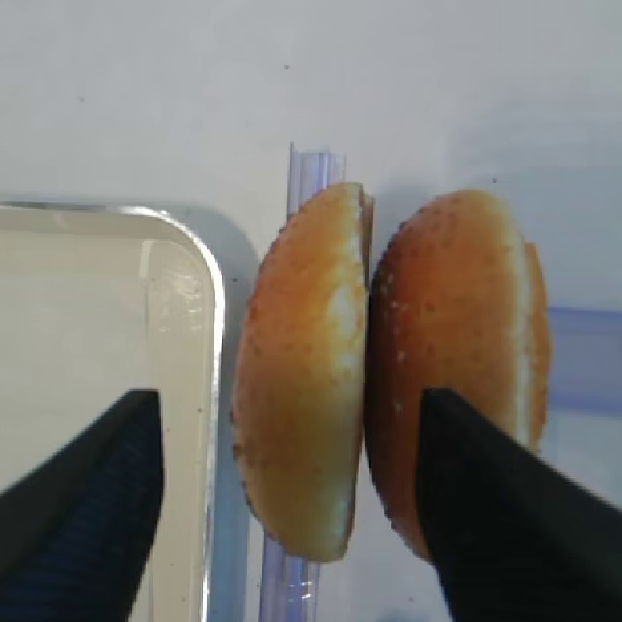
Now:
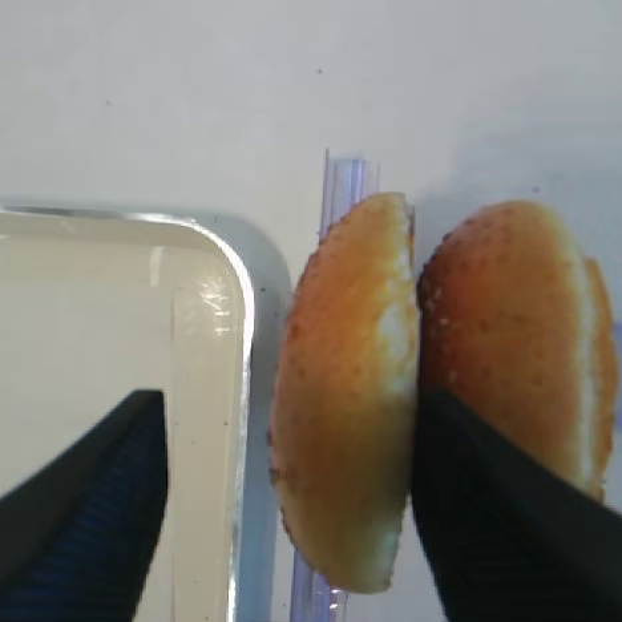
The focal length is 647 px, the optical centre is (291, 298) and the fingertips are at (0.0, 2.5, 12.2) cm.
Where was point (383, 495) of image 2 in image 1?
[333, 464]
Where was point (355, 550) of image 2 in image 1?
[309, 519]
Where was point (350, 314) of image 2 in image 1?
[303, 295]
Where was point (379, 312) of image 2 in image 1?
[330, 293]
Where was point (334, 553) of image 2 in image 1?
[290, 522]
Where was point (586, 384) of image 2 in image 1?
[521, 360]
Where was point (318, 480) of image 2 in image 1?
[273, 452]
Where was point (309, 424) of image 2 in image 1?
[265, 400]
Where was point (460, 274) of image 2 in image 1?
[411, 259]
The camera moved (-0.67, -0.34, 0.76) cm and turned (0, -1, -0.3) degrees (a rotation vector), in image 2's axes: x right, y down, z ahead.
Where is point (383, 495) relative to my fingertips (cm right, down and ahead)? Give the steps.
Same point in image 1: (333, 464)
Lens distortion: small
Corrected for the turn = (333, 464) rotated by (0, 1, 0.3) degrees = (343, 464)
Disparity in x = 343 − 383 = -40 px
Pixels from centre = 343 − 291 = 52 px
Depth = (focal length × move right − pixels from centre × move ahead) ÷ disparity = (647 × (-0.67) − 52 × 0.76) ÷ (-40) = (-433.49 − 39.52) ÷ (-40) = -473.01 ÷ (-40) = 11.8 cm
Right of the camera = (x − centre x) × depth ÷ focal length = (383 − 291) × 11.8 ÷ 647 = 1.7 cm
Down from the camera = (y − centre y) × depth ÷ focal length = (495 − 298) × 11.8 ÷ 647 = 3.6 cm
Offset = (right, down, depth) − fingertips = (1.7, 3.6, 11.8) − (0.0, 2.5, 12.2) = (1.7, 1.1, -0.4) cm
Is that point where the fingertips would close? yes
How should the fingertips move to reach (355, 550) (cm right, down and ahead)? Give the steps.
Same point in image 1: (309, 519)
Lens distortion: small
Corrected for the turn = (309, 519) rotated by (0, 1, 0.3) degrees = (319, 519)
Disparity in x = 319 − 355 = -36 px
Pixels from centre = 319 − 291 = 28 px
Depth = (focal length × move right − pixels from centre × move ahead) ÷ disparity = (647 × (-0.67) − 28 × 0.76) ÷ (-36) = (-433.49 − 21.28) ÷ (-36) = -454.77 ÷ (-36) = 12.6 cm
Right of the camera = (x − centre x) × depth ÷ focal length = (355 − 291) × 12.6 ÷ 647 = 1.2 cm
Down from the camera = (y − centre y) × depth ÷ focal length = (550 − 298) × 12.6 ÷ 647 = 4.9 cm
Offset = (right, down, depth) − fingertips = (1.2, 4.9, 12.6) − (0.0, 2.5, 12.2) = (1.2, 2.4, 0.4) cm
Is that point where the fingertips would close? no
